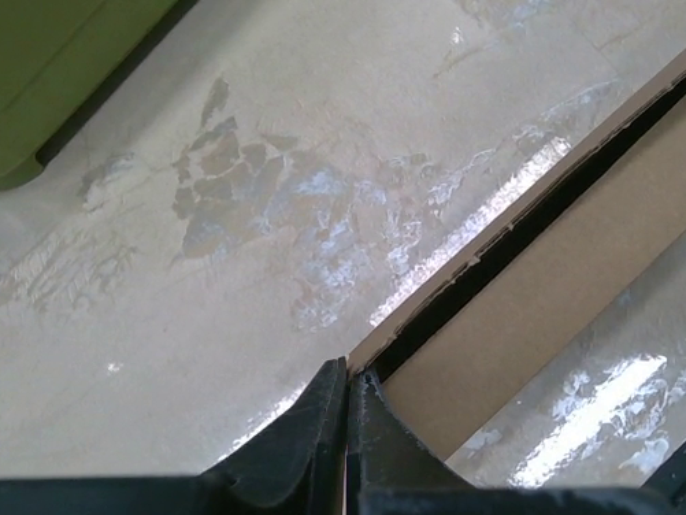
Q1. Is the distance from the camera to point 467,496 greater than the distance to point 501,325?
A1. No.

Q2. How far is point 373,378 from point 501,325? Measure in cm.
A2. 5.1cm.

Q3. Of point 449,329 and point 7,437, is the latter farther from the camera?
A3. Yes.

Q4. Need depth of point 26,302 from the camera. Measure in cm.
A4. 34.3cm.

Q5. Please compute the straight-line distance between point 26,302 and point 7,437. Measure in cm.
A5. 8.2cm.

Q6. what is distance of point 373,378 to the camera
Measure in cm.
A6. 12.6cm.

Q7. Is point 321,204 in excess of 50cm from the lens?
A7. No.

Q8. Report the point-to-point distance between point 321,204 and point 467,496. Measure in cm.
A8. 29.0cm.

